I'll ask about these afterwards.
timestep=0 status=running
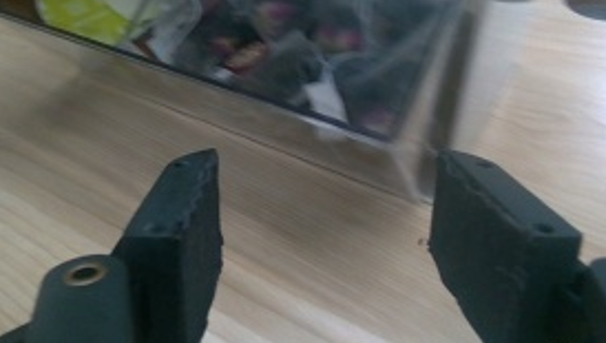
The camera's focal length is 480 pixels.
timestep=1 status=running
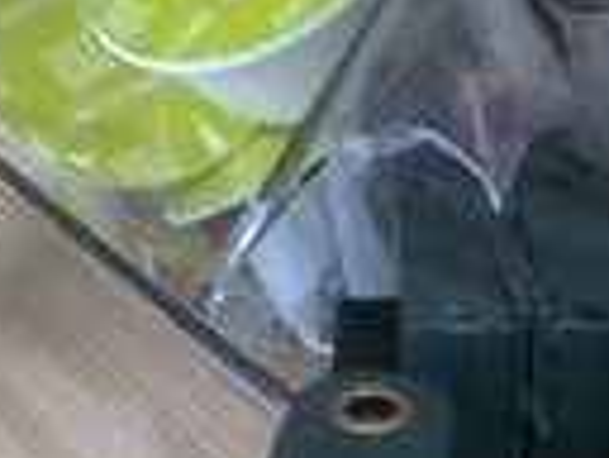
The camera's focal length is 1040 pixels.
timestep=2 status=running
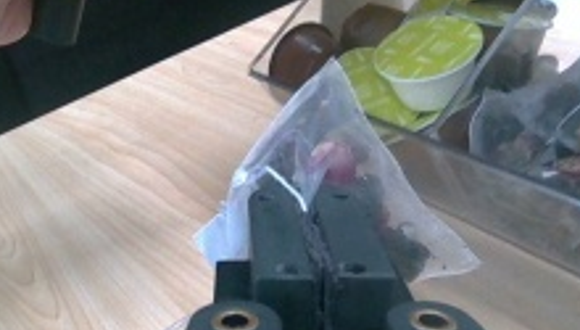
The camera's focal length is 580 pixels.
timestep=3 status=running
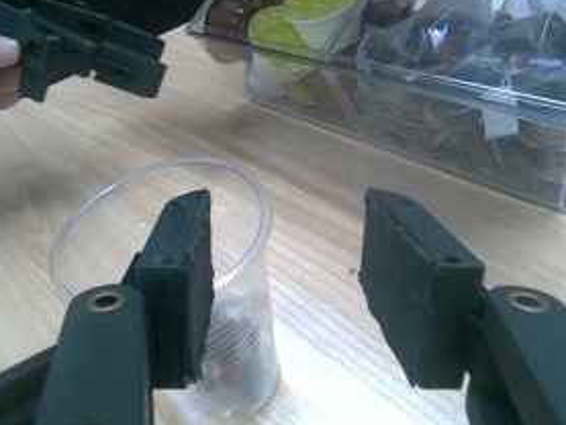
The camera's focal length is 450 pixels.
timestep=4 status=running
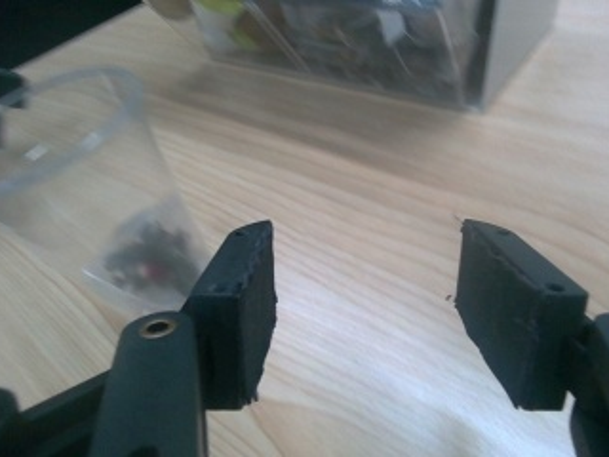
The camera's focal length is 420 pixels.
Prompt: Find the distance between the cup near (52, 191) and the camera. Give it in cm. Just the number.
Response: 12.4

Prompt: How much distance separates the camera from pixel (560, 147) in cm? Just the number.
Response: 20.5

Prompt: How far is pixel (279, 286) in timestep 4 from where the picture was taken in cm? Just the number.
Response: 18.8

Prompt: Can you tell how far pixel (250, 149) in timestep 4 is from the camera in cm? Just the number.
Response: 27.0

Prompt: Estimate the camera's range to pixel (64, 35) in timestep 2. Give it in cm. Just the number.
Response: 27.9

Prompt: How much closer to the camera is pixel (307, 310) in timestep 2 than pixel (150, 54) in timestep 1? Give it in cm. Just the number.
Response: 7.0

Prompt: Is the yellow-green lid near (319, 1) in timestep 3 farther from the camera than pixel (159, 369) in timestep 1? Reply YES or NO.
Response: YES

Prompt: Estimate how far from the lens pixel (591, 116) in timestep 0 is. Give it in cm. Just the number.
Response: 25.4

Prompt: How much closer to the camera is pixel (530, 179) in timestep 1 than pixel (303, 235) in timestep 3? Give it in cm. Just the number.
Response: 15.8

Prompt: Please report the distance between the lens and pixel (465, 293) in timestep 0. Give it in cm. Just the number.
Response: 9.2

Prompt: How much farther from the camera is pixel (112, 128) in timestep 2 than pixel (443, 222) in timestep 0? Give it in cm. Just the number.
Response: 38.2

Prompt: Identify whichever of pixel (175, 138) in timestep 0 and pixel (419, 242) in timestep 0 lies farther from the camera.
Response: pixel (175, 138) in timestep 0

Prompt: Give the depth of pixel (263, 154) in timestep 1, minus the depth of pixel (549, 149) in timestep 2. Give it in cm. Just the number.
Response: -6.5

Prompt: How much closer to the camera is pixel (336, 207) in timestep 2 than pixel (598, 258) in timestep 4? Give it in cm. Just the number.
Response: 6.0

